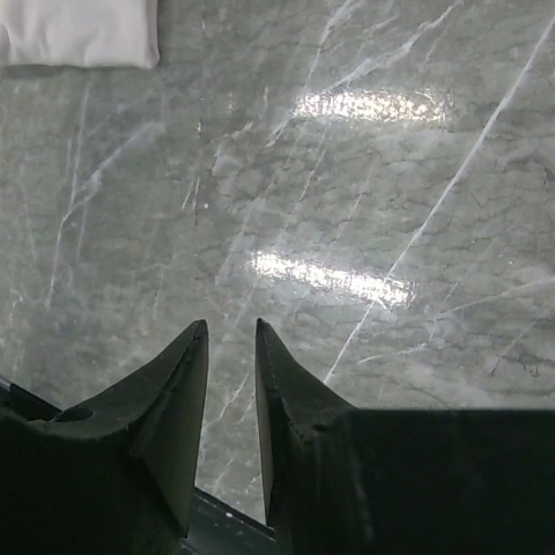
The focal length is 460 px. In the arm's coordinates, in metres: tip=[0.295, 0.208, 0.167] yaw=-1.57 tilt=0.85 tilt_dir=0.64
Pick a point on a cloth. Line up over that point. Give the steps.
Cloth: at (87, 34)
Spot straight below the gripper: (383, 257)
Error right in the image ≈ -0.243 m
Error up in the image ≈ 0.157 m
Image right, in the arm's axes = (cos(yaw), sin(yaw)) = (cos(-1.57), sin(-1.57)) = (0.001, -1.000)
Image up, in the arm's axes = (-sin(yaw), cos(yaw)) = (1.000, 0.001)
Move = error right × image right + error up × image up = -0.243 × (0.001, -1.000) + 0.157 × (1.000, 0.001) = (0.157, 0.243) m
Goal = tip + move = (0.295, 0.208) + (0.157, 0.243) = (0.452, 0.451) m
Distance to move = √(0.157² + 0.243²) = 0.289 m
Lined up before the move (within 0.02 m)? 0.289 ≥ 0.02, so no
